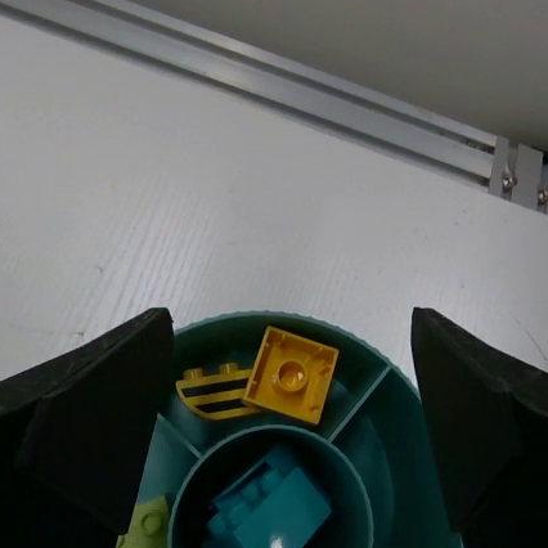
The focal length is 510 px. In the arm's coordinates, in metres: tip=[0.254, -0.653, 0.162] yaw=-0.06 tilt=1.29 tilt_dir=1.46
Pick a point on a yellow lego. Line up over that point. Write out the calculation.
Yellow lego: at (293, 369)
Going straight down, the gripper lands at: (265, 360)
Error right in the image ≈ 0.012 m
Error up in the image ≈ -0.002 m
Image right, in the arm's axes = (cos(yaw), sin(yaw)) = (cos(-0.06), sin(-0.06)) = (0.998, -0.060)
Image up, in the arm's axes = (-sin(yaw), cos(yaw)) = (0.060, 0.998)
Move = error right · image right + error up · image up = 0.012 · (0.998, -0.060) + (-0.002) · (0.060, 0.998) = (0.012, -0.003) m
New position = tip + move = (0.254, -0.653) + (0.012, -0.003) = (0.266, -0.656) m
Length of the move = √(0.012² + (-0.003)²) = 0.012 m
Lined up to begin with (within 0.02 m)? 0.012 < 0.02, so yes
